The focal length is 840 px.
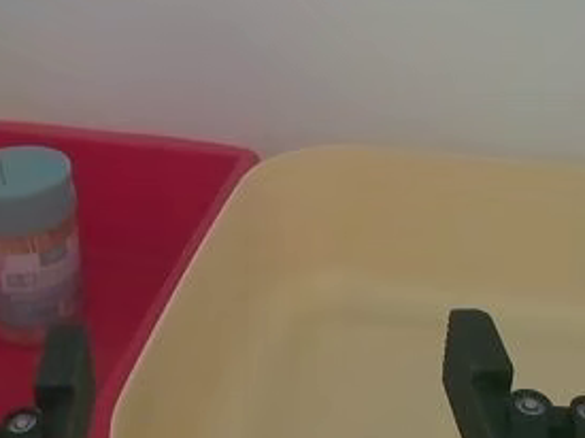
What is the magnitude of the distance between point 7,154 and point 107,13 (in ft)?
0.398

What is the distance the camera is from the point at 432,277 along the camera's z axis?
41.2 cm

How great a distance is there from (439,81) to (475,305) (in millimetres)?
110

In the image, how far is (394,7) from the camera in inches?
16.01

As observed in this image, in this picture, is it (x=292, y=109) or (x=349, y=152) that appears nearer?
(x=349, y=152)

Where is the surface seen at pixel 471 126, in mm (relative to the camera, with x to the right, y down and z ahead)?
(88, -46, 422)

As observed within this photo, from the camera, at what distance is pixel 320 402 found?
0.358 meters

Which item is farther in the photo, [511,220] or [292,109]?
[292,109]

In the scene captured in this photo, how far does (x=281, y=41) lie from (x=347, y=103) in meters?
0.047

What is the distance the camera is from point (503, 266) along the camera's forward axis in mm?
403

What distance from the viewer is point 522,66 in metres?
0.402

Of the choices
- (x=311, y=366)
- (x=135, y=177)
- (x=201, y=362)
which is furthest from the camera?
(x=135, y=177)

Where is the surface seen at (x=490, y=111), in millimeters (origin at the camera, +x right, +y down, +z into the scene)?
(97, -53, 416)

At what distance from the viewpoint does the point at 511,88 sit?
0.408 meters

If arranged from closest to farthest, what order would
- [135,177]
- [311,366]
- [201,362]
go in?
[201,362], [311,366], [135,177]

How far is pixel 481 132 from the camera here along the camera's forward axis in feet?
1.385

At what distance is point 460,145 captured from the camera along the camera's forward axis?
0.428 m

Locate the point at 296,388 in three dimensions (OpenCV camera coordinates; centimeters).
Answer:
(0.1, 7.3, 36.5)

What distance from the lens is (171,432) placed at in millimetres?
294

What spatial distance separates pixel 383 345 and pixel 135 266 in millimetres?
137

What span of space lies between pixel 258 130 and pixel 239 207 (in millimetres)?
102

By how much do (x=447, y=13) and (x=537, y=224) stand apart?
0.353ft

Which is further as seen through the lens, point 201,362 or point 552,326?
point 552,326
